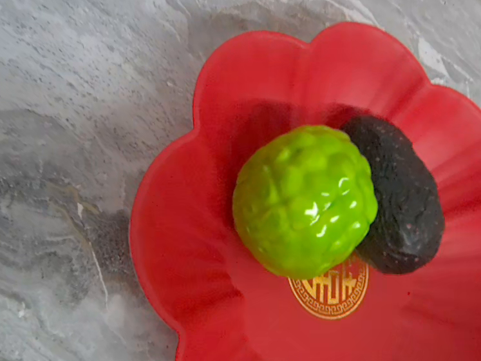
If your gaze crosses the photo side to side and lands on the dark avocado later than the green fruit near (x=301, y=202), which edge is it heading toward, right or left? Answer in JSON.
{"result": "right"}

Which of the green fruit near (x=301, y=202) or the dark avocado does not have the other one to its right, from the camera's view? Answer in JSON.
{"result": "the dark avocado"}

